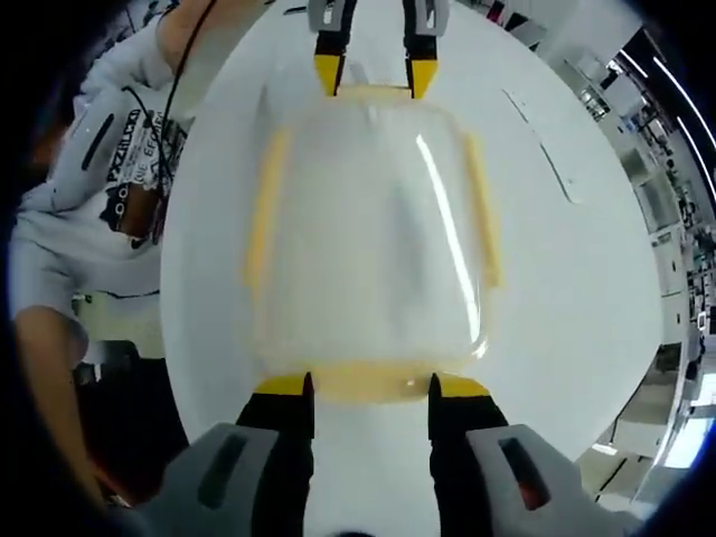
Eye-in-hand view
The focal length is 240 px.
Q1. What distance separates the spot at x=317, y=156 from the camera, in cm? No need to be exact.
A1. 22cm

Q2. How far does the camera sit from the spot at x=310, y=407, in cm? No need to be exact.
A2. 8cm

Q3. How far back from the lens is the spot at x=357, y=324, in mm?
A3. 184mm

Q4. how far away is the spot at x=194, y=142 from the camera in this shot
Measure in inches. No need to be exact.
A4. 8in

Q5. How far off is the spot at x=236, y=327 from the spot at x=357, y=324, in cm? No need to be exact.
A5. 11cm

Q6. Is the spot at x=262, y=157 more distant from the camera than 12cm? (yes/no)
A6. yes

